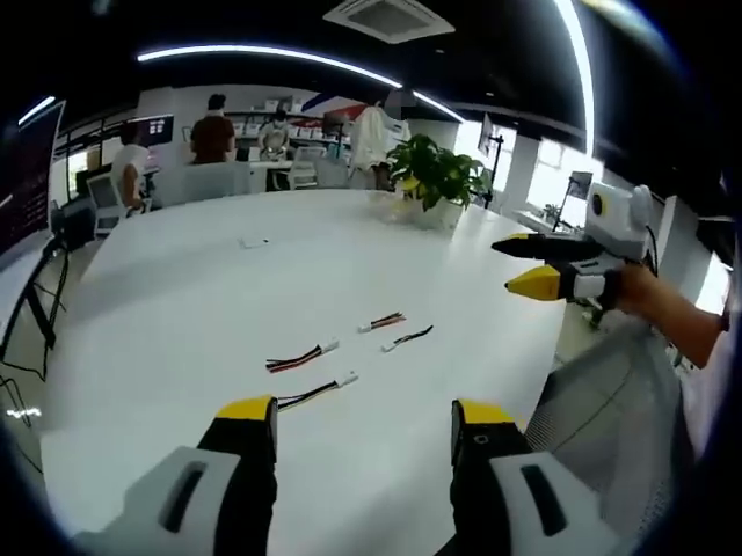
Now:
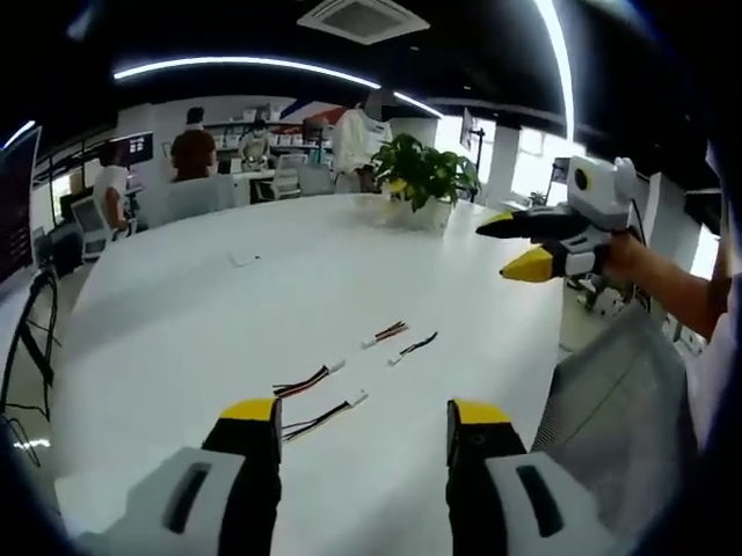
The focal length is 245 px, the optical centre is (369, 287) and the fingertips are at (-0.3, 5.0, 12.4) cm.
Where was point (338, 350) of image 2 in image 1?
[332, 331]
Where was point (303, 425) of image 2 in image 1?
[291, 399]
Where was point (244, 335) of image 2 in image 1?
[244, 312]
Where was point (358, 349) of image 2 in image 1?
[354, 332]
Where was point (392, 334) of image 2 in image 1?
[388, 323]
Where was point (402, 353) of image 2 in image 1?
[396, 342]
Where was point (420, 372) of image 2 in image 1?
[414, 362]
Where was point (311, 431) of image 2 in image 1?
[298, 405]
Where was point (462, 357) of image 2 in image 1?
[456, 352]
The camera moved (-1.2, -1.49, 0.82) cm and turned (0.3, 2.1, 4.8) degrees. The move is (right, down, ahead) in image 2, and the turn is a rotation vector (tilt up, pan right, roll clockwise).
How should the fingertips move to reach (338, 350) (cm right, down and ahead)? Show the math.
Match in image 1: (332, 331)
Lens distortion: too large to triangulate
Depth by eye ≈ 30.7 cm
Right of the camera ≈ -4.0 cm
Down from the camera ≈ 8.2 cm
From the fingertips = (right, down, depth) − fingertips = (-4.0, 8.2, 30.7) − (-0.3, 5.0, 12.4) = (-3.7, 3.2, 18.3) cm
Would closing now pinch that exact spot? no
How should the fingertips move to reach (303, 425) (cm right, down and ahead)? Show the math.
Match in image 1: (291, 399)
Lens distortion: too large to triangulate
Depth by eye ≈ 20.8 cm
Right of the camera ≈ -6.5 cm
Down from the camera ≈ 13.7 cm
From the fingertips = (right, down, depth) − fingertips = (-6.5, 13.7, 20.8) − (-0.3, 5.0, 12.4) = (-6.2, 8.7, 8.4) cm
Would closing now pinch that exact spot? no
